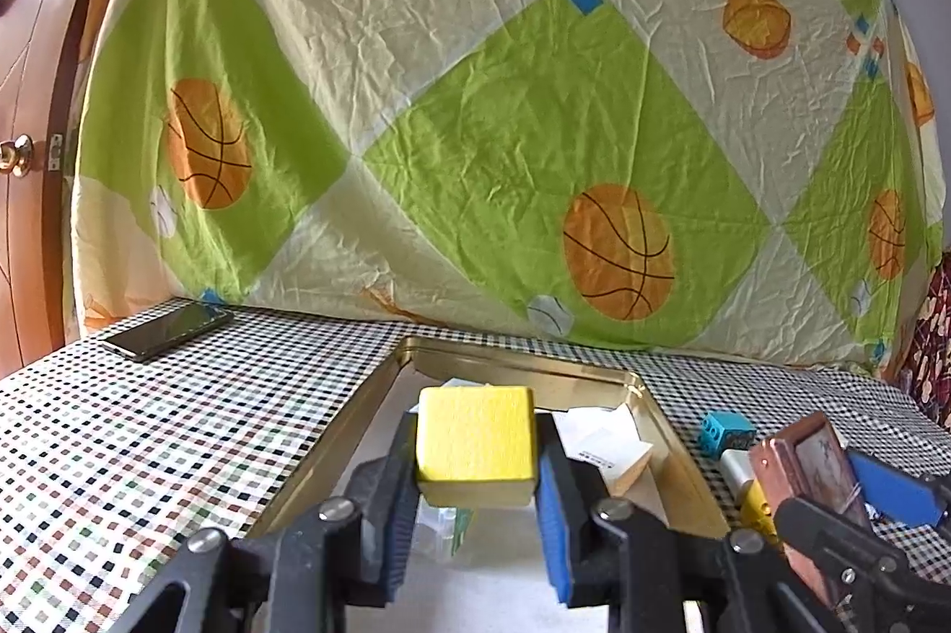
Suppose the frame gets spun around a half turn. Would the yellow block at x=474, y=435 then be to the right or left of the phone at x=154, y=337?
Answer: Left.
As the camera sees it, on which side, right or left, is the phone free to be touched without a sideways swipe also catching the yellow block at x=474, y=435?
Answer: Left.
